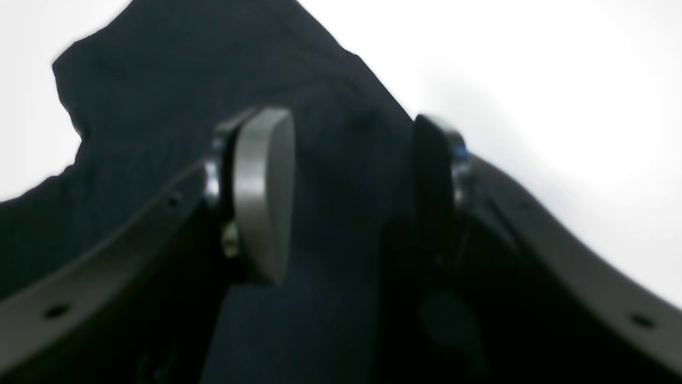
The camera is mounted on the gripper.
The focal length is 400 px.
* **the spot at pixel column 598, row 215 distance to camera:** 0.19m
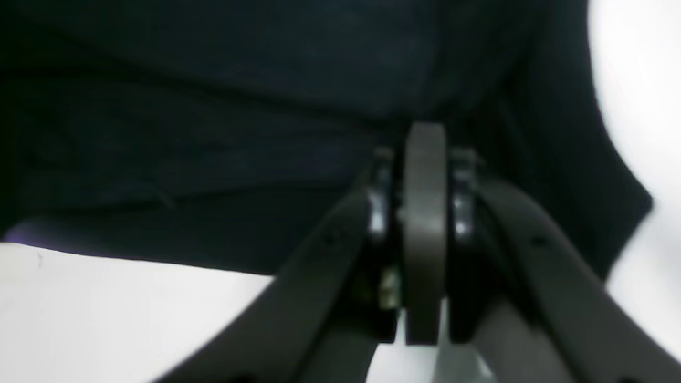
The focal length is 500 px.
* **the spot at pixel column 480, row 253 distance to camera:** 0.09m
